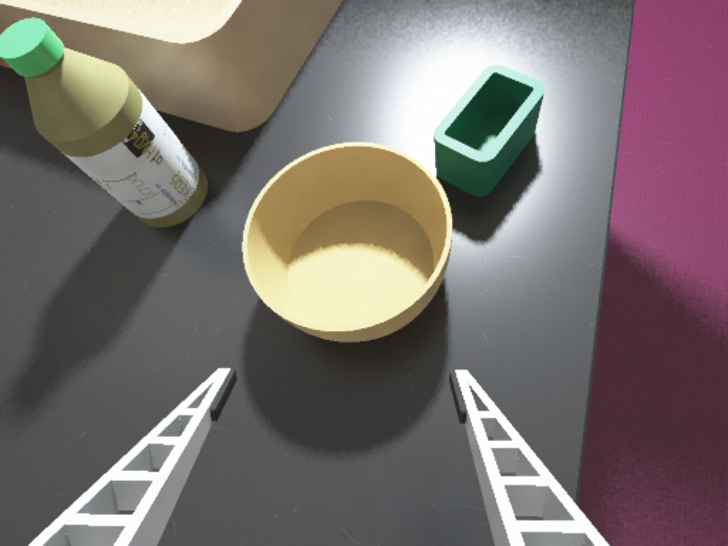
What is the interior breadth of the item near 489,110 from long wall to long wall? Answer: Around 32 mm
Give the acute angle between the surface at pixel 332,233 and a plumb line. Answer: Around 90°
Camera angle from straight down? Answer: Around 26°
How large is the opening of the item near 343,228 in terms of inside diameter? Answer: Around 125 mm
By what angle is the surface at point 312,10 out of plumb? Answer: Around 0°
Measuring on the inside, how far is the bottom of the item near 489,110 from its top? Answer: Around 35 mm
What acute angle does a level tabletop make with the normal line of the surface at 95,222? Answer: Around 90°
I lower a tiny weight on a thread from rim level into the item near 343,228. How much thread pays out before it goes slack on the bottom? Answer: Around 52 mm
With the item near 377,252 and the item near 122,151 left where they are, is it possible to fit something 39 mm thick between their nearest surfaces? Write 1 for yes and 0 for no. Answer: 1
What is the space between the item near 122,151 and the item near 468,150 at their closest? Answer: Around 187 mm
